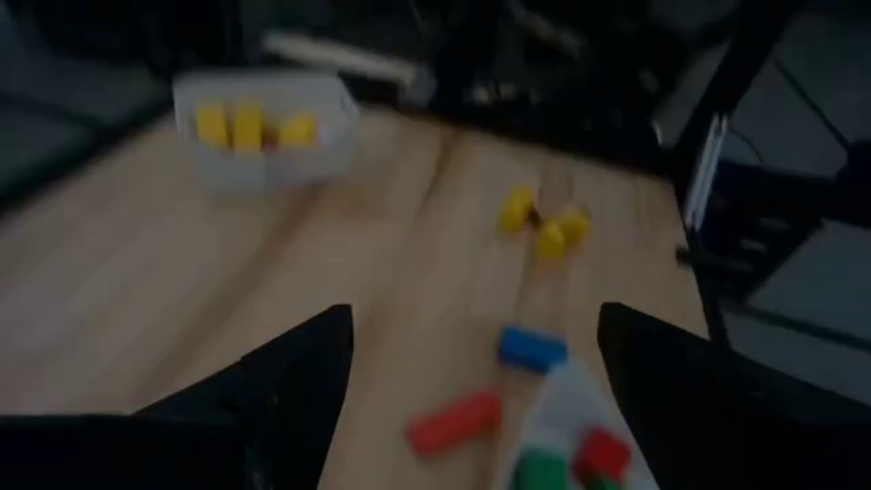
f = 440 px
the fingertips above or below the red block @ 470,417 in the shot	above
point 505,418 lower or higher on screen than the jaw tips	lower
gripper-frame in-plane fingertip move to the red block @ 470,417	right: 1in, then down: 7in
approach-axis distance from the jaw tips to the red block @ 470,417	7in
